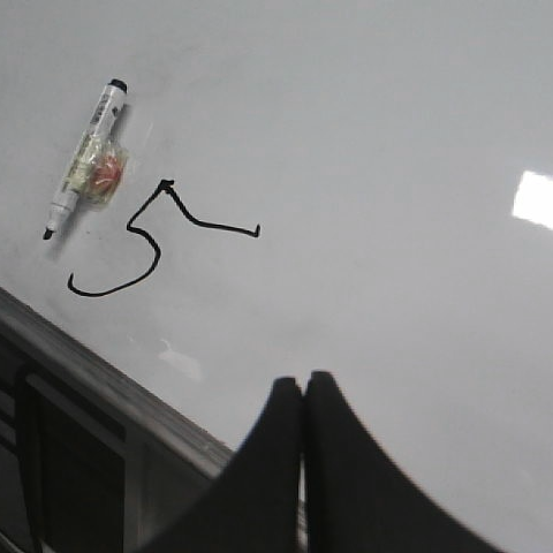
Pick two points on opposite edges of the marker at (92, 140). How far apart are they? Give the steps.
Actual size: about 13.2 cm
Edges: (47, 239), (121, 80)
Size in the image = sqrt((121 - 47)^2 + (239 - 80)^2) = 175 px
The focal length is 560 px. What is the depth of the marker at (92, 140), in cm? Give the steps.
Distance from the camera = focal length * actual size / size in the image = 560 * 13.2 / 175 = 42.2 cm
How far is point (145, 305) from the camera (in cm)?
37.5
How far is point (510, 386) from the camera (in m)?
0.289
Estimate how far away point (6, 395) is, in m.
0.538
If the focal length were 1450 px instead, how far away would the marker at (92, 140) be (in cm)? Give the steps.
Distance from the camera = focal length * actual size / size in the image = 1450 * 13.2 / 175 = 109.4 cm
